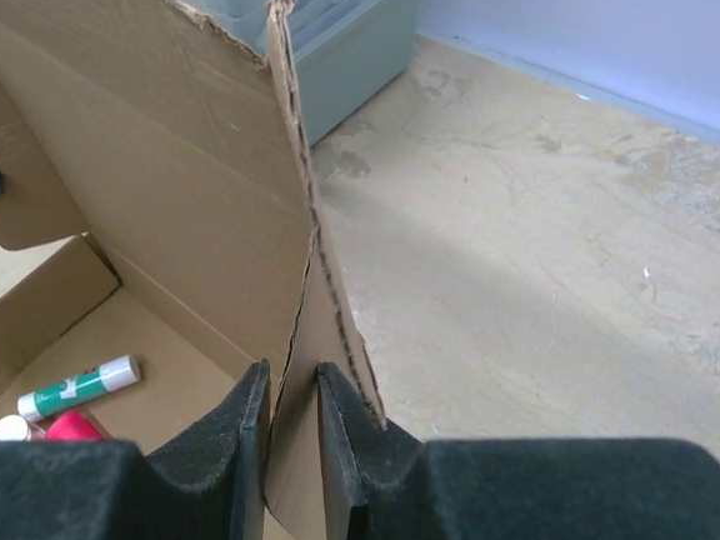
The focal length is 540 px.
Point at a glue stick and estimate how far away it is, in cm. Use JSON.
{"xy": [116, 373], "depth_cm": 36.6}
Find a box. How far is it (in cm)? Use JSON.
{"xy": [46, 59], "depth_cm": 22.1}
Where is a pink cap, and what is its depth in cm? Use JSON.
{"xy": [75, 423], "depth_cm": 34.9}
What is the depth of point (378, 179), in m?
0.457
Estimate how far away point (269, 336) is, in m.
0.251
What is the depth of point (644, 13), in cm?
43.6
